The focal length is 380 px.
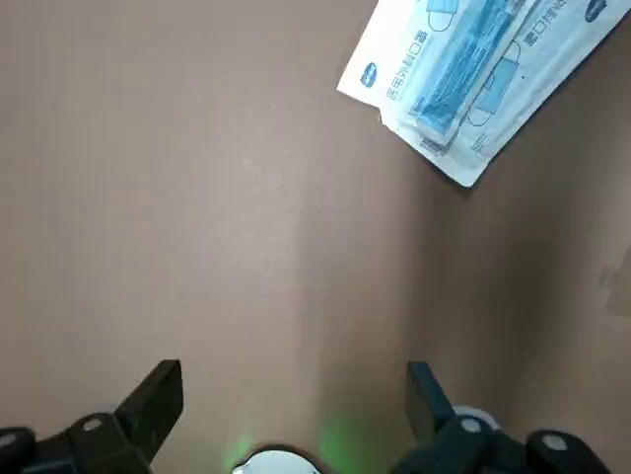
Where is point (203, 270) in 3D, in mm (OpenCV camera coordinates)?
(-170, 41, 572)

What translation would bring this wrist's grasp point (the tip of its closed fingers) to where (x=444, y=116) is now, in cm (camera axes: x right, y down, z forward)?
(15.6, -19.7, 28.7)

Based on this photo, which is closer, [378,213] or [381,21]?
[381,21]

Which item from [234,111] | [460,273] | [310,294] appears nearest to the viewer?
[234,111]

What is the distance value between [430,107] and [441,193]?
0.110 metres

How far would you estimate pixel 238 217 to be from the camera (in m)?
0.535

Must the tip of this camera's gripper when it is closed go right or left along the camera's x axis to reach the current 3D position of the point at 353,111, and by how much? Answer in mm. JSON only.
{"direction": "right", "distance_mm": 52}

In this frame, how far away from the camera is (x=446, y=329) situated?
56.6cm

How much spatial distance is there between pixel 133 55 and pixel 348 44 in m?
0.265

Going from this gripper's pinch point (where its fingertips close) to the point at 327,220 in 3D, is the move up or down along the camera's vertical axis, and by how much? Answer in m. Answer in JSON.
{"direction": "up", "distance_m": 0.080}

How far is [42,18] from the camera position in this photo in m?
0.465

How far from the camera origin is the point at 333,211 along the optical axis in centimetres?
51.7

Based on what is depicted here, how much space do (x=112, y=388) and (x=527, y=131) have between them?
771 millimetres

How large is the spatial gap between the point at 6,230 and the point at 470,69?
690mm

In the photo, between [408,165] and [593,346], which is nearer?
[408,165]

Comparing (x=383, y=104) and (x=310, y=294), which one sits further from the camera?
(x=310, y=294)

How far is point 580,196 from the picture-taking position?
0.475 m

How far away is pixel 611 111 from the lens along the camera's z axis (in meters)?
0.437

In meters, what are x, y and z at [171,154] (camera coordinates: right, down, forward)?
(-0.196, -0.118, 0.511)

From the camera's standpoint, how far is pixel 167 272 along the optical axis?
58.0 cm

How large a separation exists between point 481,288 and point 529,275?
0.215 ft

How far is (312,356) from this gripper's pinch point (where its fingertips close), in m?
0.473

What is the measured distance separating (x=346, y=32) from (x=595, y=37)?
0.268 m

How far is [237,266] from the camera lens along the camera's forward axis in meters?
0.564

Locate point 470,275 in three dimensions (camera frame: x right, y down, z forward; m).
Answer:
(0.213, 0.045, 0.530)

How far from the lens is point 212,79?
18.52 inches

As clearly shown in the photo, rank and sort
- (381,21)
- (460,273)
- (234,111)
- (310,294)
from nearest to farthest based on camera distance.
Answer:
(381,21), (234,111), (460,273), (310,294)
